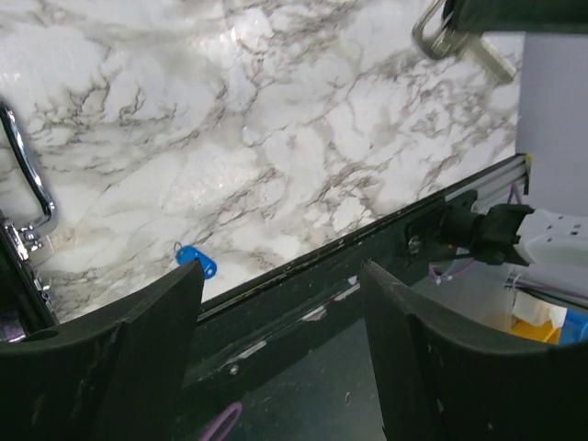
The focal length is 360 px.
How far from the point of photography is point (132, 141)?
1.014 ft

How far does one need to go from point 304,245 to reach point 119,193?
222 millimetres

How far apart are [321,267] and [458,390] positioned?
1.373 ft

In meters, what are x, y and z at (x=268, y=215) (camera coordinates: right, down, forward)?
(-0.031, -0.011, 0.410)

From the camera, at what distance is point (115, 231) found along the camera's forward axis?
317 millimetres

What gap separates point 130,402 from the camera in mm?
86

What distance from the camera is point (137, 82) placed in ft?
0.985

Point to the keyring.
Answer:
[197, 262]

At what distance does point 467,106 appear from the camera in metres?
0.591

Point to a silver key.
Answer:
[489, 62]

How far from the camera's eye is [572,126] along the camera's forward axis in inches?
26.69

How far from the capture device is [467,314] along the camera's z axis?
0.763 m

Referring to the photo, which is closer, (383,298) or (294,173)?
(383,298)

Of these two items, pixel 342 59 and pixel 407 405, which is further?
pixel 342 59

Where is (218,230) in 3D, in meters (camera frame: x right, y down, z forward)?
(-0.082, 0.005, 0.376)

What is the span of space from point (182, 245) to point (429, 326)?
31.1cm

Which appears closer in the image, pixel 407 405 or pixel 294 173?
pixel 407 405

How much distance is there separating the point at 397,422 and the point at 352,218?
400 millimetres

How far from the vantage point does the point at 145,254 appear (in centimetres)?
33.8
